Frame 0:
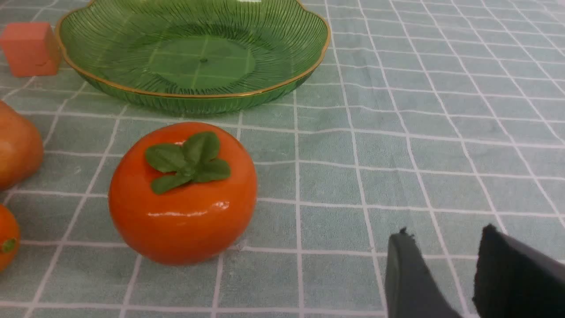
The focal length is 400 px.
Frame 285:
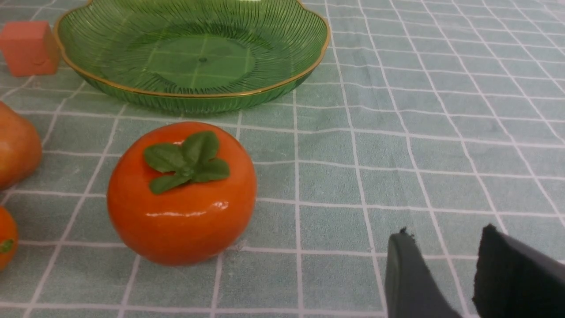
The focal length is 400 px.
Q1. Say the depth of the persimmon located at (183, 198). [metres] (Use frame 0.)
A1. ~0.204 m

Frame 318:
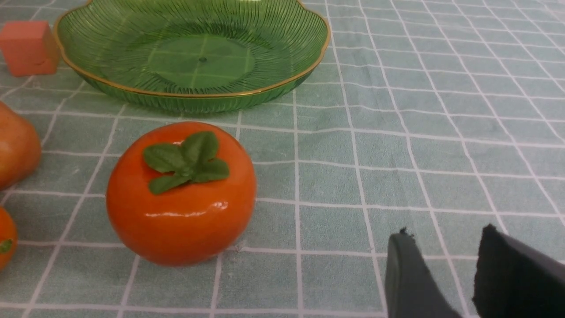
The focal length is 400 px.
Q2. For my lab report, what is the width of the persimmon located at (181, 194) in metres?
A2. ~0.082 m

